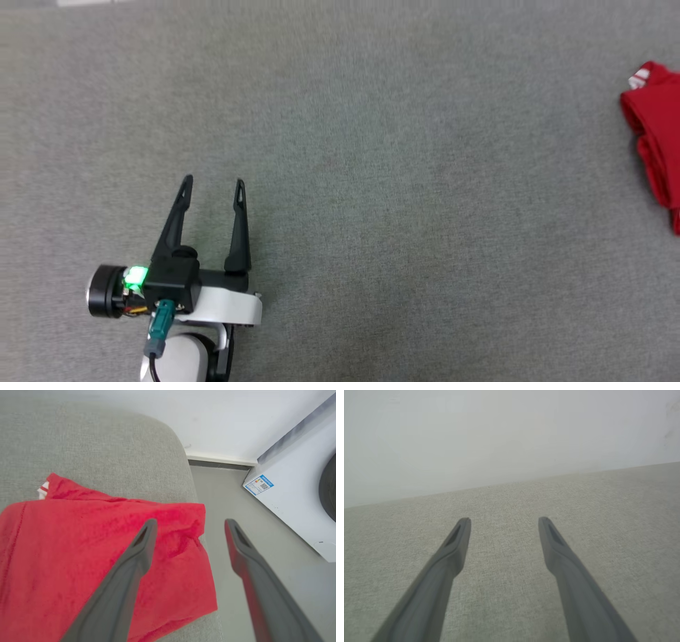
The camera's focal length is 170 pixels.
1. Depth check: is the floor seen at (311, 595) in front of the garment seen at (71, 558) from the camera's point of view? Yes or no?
No
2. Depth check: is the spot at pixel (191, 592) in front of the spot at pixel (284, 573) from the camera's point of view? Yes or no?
Yes
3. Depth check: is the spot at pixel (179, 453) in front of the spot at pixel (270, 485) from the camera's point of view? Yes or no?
Yes
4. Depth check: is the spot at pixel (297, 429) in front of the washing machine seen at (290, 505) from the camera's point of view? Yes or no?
Yes
